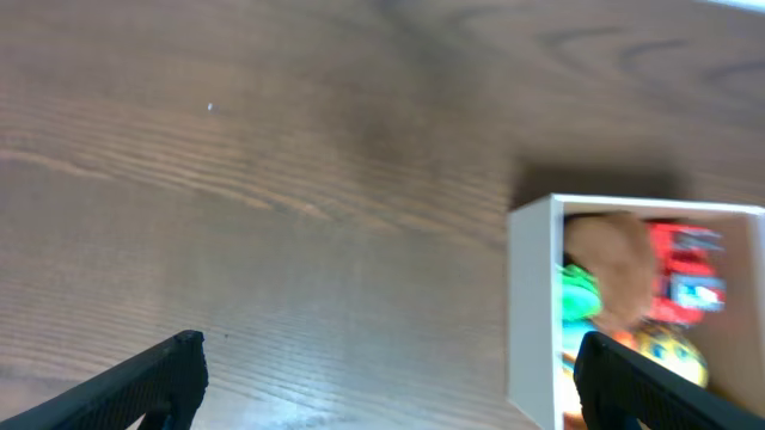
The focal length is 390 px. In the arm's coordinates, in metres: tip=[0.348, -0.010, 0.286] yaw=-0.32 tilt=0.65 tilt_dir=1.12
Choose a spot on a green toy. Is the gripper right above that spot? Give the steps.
Green toy: pixel (582, 305)
Going straight down, the gripper lands at: (356, 305)
Gap right in the picture ≈ 0.186 m
Gap up in the picture ≈ 0.003 m
Picture right, in the arm's axes = (cos(yaw), sin(yaw)) = (cos(-0.32), sin(-0.32)) = (0.949, -0.315)
Picture up, in the arm's axes = (-sin(yaw), cos(yaw)) = (0.315, 0.949)
Move = gap right × picture right + gap up × picture up = 0.186 × (0.949, -0.315) + 0.003 × (0.315, 0.949) = (0.177, -0.056) m
New position = tip + move = (0.348, -0.010) + (0.177, -0.056) = (0.525, -0.066) m
Length of the move = √(0.177² + (-0.056)²) = 0.186 m
Lined up (within 0.02 m)? 0.186 ≥ 0.02, so no
